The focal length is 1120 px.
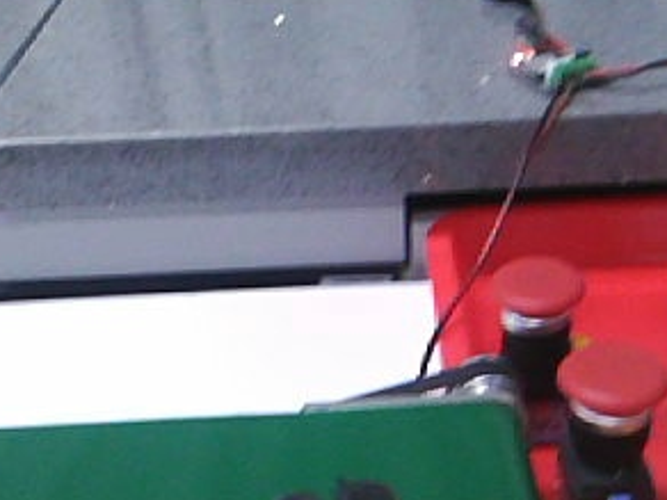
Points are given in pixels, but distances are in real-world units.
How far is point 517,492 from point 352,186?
0.239 m

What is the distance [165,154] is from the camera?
55.8 centimetres

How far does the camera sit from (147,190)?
569 millimetres

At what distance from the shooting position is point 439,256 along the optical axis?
0.567 m

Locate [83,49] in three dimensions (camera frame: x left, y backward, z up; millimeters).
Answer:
(148, -665, 118)

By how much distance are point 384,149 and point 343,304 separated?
0.287 feet

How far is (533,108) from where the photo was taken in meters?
0.559

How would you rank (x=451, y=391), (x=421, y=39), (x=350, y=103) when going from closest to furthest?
1. (x=451, y=391)
2. (x=350, y=103)
3. (x=421, y=39)

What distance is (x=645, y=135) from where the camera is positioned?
55.2cm

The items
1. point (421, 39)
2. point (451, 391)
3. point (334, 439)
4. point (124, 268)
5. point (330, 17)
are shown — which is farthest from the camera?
point (330, 17)

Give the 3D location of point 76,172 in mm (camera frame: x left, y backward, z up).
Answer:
(129, -562, 39)

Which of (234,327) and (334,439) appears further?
(234,327)

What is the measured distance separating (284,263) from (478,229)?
0.106 m

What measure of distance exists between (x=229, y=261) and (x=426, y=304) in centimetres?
11.0

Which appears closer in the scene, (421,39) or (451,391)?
(451,391)

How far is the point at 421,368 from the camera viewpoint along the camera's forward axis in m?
0.490

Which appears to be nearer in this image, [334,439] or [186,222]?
[334,439]

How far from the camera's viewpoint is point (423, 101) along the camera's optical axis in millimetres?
572

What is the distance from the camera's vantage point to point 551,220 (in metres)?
0.585

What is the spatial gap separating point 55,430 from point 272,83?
265mm

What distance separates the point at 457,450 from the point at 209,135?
23.8 centimetres

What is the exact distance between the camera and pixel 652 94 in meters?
0.564

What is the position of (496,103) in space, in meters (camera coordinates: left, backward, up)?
(-0.082, -0.564, 0.073)
